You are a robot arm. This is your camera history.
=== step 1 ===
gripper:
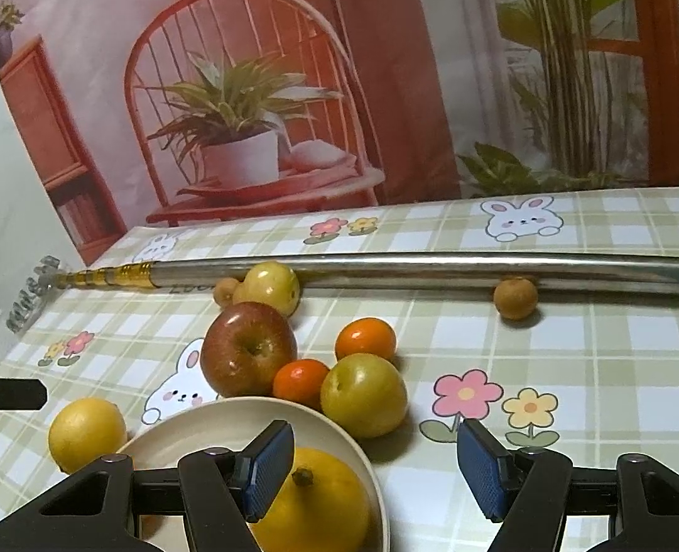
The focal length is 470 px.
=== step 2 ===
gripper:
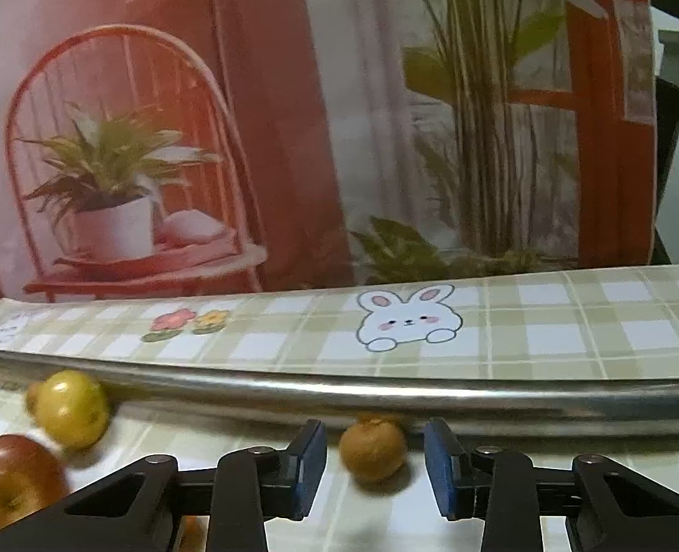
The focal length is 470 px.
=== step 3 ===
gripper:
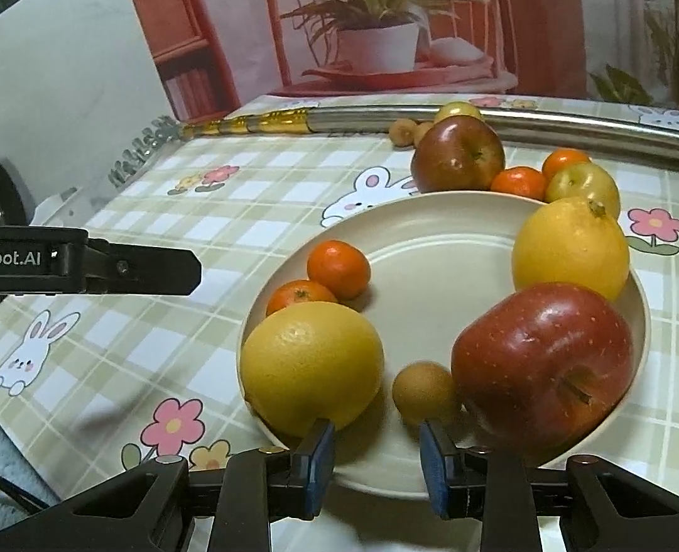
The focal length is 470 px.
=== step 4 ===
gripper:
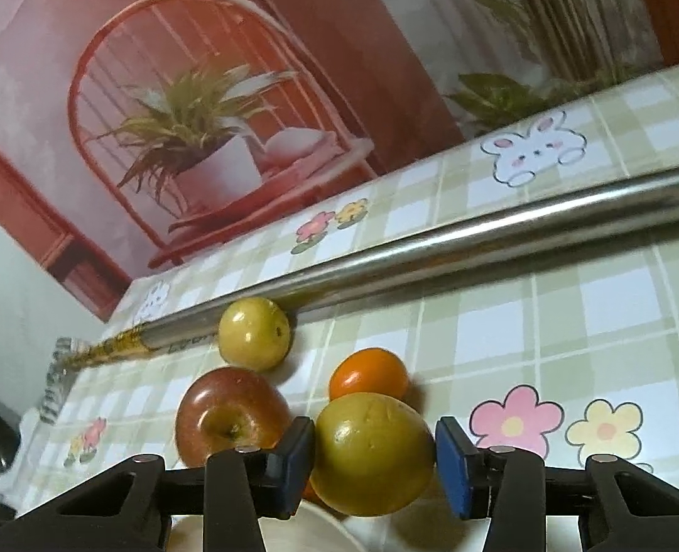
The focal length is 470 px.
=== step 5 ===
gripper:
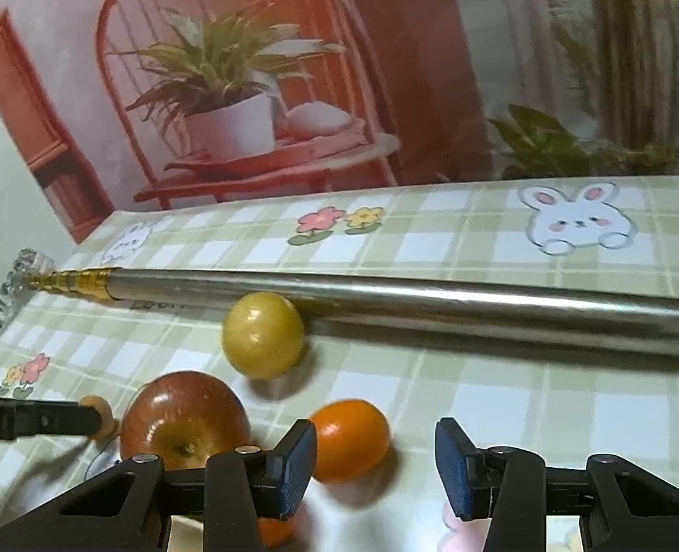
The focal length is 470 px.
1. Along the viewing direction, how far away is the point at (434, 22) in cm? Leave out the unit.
46.1
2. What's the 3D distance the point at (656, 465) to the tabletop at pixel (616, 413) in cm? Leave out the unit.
3.2
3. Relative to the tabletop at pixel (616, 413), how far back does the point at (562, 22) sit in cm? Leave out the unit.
23.2
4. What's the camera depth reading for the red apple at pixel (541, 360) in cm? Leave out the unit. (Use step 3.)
14.3
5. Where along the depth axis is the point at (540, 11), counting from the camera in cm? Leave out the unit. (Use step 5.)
40.9
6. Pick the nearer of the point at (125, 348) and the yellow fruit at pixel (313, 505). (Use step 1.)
yellow fruit at pixel (313, 505)
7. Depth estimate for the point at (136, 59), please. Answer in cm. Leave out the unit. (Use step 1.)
68.8
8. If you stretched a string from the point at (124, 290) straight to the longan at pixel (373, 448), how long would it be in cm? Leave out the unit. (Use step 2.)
59.9
